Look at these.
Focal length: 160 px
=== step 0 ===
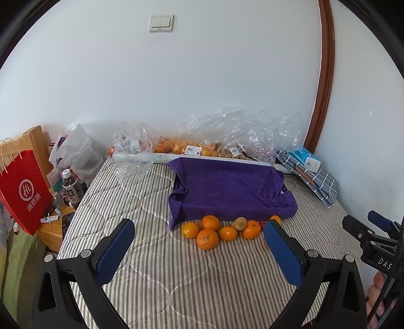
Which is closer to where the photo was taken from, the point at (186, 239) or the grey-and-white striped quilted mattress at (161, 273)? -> grey-and-white striped quilted mattress at (161, 273)
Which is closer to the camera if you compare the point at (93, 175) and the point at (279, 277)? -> point at (279, 277)
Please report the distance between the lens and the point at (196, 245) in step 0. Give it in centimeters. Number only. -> 28.9
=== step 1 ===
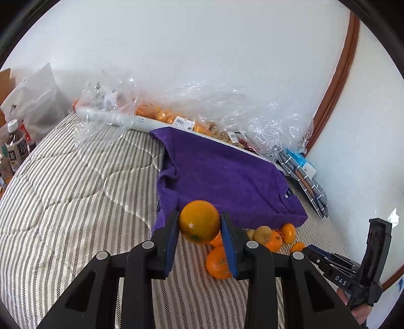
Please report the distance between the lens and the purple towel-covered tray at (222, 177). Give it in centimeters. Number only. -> 32.2
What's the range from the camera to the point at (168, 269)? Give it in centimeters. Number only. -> 6.6
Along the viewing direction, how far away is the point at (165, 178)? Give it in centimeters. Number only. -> 20.0
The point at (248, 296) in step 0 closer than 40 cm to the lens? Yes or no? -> yes
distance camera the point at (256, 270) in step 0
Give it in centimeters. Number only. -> 24.5
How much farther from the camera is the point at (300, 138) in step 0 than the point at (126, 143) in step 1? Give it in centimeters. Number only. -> 41.4
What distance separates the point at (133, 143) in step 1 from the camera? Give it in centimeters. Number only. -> 29.7
